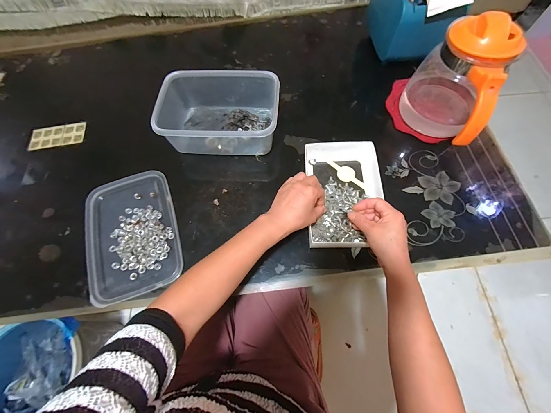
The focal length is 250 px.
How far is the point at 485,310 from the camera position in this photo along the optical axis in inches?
30.93

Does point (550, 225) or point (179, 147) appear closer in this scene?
point (179, 147)

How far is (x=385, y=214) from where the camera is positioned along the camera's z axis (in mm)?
375

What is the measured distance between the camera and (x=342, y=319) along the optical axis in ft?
2.618

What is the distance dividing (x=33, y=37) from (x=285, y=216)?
140.5cm

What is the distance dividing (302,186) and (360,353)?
0.635m

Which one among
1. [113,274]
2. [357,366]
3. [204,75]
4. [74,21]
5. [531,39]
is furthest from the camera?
[531,39]

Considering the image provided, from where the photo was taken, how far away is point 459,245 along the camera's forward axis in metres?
0.440

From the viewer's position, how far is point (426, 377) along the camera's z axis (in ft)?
0.990

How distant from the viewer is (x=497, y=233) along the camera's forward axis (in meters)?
0.440

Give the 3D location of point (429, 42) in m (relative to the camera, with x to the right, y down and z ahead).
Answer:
(0.327, -0.348, 0.521)

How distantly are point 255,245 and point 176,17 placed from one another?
120.8cm

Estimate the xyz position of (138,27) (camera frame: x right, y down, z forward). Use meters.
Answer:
(-0.588, -0.774, 1.058)

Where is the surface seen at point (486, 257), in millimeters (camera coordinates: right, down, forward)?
(368, 90, 428)

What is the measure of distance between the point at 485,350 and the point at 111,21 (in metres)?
1.806

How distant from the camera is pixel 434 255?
43.7cm

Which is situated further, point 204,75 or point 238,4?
point 238,4

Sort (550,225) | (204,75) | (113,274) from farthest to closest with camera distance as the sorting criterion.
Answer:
(550,225)
(204,75)
(113,274)

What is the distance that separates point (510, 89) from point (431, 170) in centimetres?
110.3

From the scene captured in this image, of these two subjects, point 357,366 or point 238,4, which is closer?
point 357,366

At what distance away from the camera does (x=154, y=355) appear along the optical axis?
10.03 inches

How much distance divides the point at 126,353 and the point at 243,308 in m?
0.256

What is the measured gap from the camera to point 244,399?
1.224 feet
